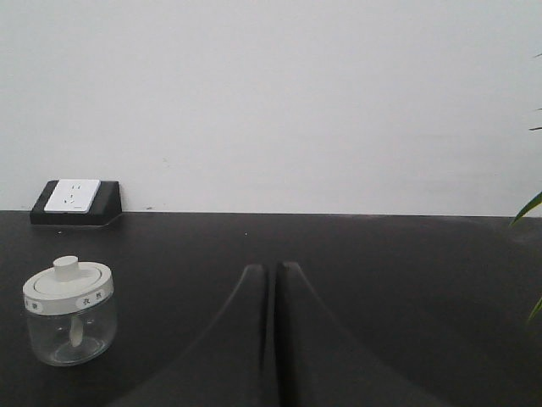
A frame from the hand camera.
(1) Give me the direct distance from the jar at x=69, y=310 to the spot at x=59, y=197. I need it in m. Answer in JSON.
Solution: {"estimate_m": 0.517}
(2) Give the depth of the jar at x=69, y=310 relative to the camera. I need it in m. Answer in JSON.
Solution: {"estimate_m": 0.388}
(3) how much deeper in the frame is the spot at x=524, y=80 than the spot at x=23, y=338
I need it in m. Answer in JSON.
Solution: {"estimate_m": 0.346}
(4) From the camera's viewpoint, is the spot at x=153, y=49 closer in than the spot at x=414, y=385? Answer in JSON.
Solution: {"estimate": false}
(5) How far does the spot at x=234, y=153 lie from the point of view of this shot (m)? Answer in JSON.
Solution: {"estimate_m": 0.858}
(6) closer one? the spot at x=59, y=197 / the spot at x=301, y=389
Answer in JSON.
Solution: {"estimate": "spot at x=301, y=389"}
